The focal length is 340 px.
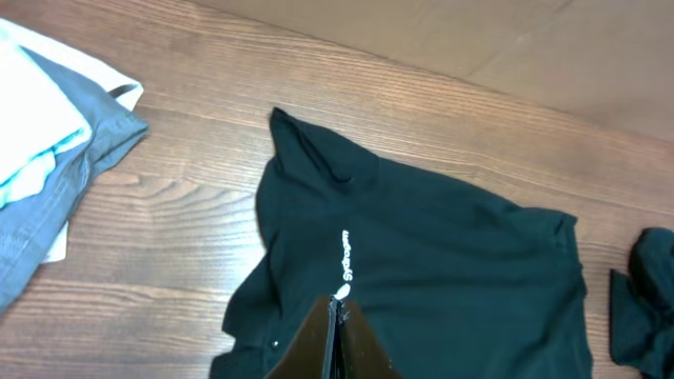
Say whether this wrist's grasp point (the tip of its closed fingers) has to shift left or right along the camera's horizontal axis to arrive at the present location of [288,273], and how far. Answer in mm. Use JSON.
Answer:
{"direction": "left", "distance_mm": 61}

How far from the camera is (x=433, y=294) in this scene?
1.570ft

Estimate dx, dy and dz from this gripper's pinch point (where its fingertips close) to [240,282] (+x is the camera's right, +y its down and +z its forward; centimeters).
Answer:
(-11.6, 7.6, 31.1)

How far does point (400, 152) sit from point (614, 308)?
0.475 m

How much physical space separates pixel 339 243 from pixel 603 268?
50.7 centimetres

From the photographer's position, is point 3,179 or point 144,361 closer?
point 3,179

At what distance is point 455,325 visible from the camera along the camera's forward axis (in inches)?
18.85

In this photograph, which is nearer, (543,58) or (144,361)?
(144,361)

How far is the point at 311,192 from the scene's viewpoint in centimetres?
44.9

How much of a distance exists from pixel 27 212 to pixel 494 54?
60.5cm

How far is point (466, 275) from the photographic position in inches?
19.83

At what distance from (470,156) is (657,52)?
0.289m

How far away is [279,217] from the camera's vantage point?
0.429 metres

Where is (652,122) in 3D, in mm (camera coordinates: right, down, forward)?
(623, -135, 673)

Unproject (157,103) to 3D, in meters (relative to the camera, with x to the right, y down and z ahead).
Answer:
(-0.224, -0.107, 0.420)

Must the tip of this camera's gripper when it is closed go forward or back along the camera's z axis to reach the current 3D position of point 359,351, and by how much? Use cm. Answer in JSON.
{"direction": "back", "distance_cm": 3.3}

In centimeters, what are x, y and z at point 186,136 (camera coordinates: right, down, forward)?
(-18.8, -6.7, 42.2)

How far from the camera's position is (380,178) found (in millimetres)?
489

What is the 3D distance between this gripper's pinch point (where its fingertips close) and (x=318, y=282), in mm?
339

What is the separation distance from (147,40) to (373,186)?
1.150 ft

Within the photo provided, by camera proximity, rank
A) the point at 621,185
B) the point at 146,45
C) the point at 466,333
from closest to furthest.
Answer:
the point at 146,45 → the point at 466,333 → the point at 621,185

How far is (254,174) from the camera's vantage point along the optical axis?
440mm

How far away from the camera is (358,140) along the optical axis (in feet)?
1.643

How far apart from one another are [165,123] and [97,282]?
0.638ft

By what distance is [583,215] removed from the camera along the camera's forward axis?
62.1cm

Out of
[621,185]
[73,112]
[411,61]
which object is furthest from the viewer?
[621,185]

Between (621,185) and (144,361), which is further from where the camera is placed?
(621,185)
